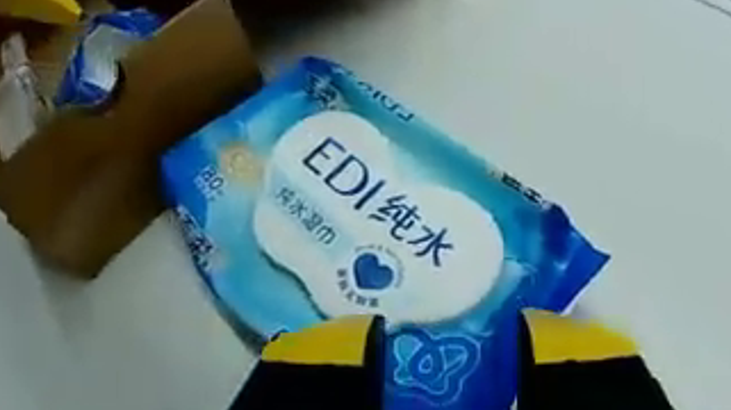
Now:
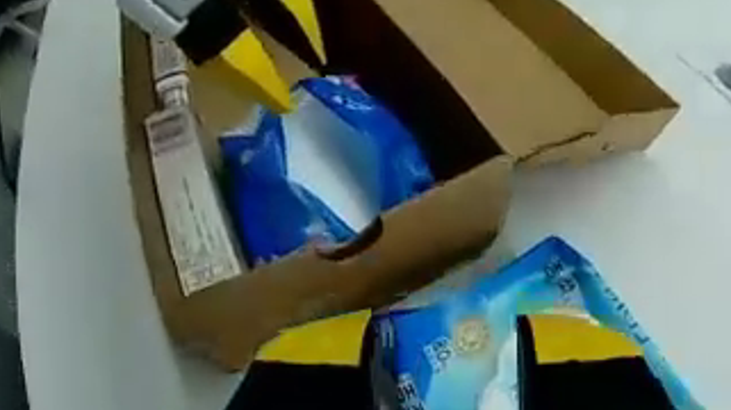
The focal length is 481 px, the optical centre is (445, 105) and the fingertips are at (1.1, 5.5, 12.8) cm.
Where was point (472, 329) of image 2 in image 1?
[239, 155]
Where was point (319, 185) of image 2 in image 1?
[103, 79]
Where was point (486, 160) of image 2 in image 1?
out of view
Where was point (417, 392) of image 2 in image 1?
[197, 222]
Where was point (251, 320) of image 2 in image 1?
[58, 192]
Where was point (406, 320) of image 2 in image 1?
[172, 155]
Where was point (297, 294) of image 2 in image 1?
[85, 156]
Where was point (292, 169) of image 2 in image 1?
[83, 76]
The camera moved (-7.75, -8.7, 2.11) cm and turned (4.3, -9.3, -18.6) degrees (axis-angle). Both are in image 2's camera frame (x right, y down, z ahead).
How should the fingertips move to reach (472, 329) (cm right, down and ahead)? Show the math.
In image 1: (239, 155)
Lens distortion: too large to triangulate
Estimated depth ≈ 19.5 cm
Right of the camera ≈ 1.2 cm
Down from the camera ≈ 9.9 cm
Offset = (right, down, depth) - fingertips = (1.2, 9.9, 19.5) - (1.1, 5.5, 12.8) = (0.1, 4.4, 6.7) cm
Between the fingers? no
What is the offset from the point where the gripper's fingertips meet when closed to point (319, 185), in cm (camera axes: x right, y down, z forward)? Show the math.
In image 1: (103, 79)
Lens distortion: too large to triangulate
Estimated depth ≈ 22.0 cm
Right of the camera ≈ -6.0 cm
Down from the camera ≈ 3.8 cm
Offset = (right, down, depth) - fingertips = (-6.0, 3.8, 22.0) - (1.1, 5.5, 12.8) = (-7.1, -1.7, 9.2) cm
Between the fingers? no
